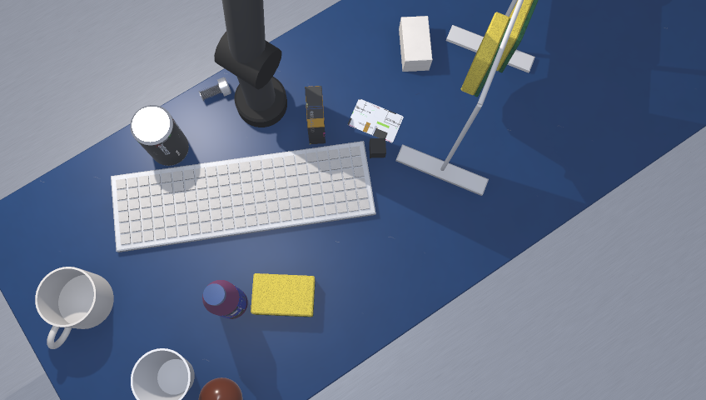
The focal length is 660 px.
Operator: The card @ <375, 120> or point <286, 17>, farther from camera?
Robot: point <286, 17>
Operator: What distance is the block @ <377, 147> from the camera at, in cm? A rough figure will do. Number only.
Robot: 112
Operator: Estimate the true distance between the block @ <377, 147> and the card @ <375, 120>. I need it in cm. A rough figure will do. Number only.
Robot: 6
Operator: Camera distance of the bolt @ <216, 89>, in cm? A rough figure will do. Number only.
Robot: 114
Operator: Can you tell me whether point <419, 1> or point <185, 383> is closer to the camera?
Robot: point <185, 383>
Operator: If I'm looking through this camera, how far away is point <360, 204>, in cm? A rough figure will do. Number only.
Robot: 110
